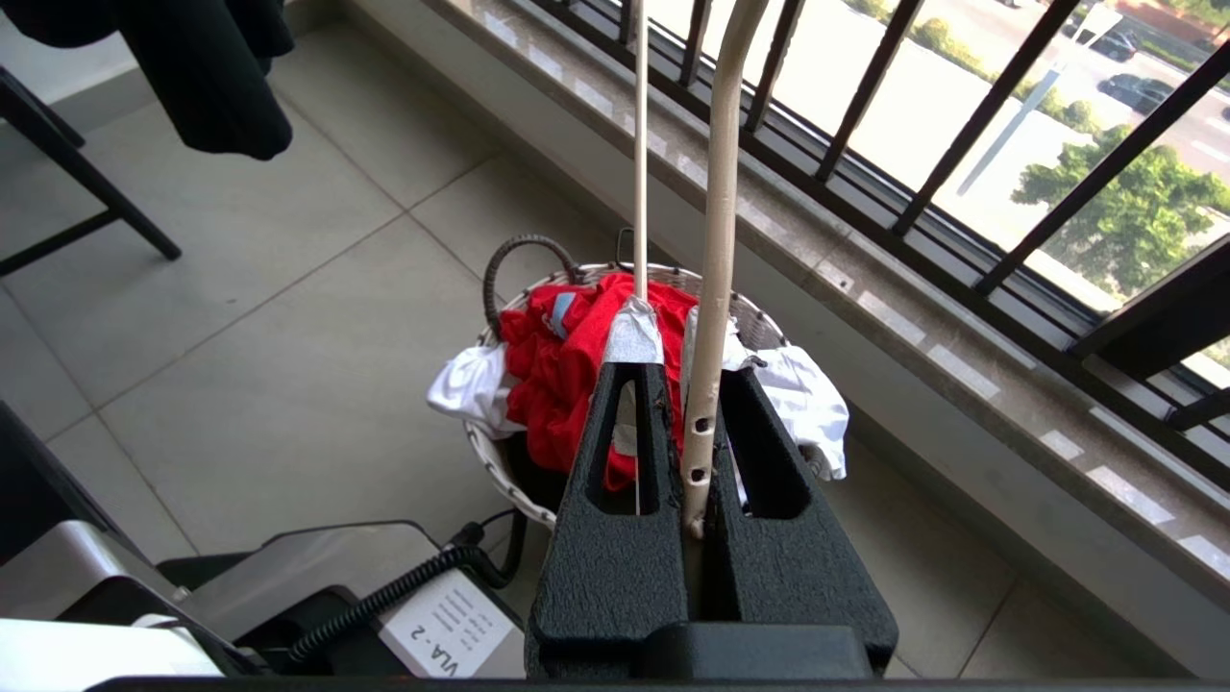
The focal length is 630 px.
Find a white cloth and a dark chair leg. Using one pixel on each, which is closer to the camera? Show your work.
White cloth: pixel (467, 395), depth ≈ 65.5 cm
Dark chair leg: pixel (36, 126), depth ≈ 85.7 cm
Compare the depths: 65.5 < 85.7
Closer to the camera: white cloth
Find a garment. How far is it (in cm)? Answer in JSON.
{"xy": [203, 41], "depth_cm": 48.3}
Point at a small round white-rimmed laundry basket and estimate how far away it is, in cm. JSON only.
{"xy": [762, 334], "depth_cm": 73.9}
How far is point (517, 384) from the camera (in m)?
0.671
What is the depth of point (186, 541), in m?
0.887
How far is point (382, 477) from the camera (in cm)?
94.7
